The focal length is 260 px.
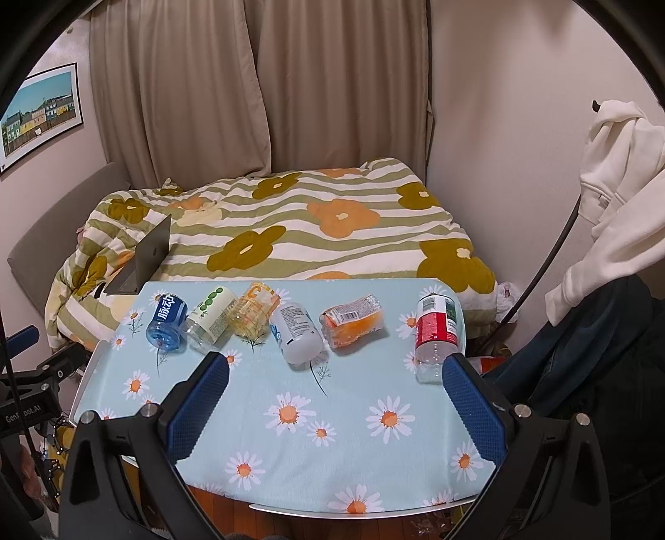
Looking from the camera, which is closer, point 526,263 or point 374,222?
point 526,263

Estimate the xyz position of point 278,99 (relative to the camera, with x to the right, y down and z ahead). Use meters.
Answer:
(-0.315, -1.063, 1.177)

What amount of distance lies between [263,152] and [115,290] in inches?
42.51

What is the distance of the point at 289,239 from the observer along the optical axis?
86.7cm

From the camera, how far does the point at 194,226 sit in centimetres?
103.5

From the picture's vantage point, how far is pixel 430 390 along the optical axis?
12.80 inches

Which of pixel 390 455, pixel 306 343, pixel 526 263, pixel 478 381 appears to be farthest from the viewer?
pixel 526 263

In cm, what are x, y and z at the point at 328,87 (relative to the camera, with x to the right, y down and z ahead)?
(-2.6, -113.8, 117.1)

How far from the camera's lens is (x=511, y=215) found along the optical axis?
0.75 meters

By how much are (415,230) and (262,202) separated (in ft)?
2.40

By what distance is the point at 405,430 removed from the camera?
286 millimetres

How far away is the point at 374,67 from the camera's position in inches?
43.00

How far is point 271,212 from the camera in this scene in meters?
1.05

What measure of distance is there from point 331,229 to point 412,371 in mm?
707

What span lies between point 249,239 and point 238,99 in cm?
94.1

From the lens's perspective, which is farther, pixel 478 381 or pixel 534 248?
pixel 534 248

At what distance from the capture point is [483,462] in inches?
9.09
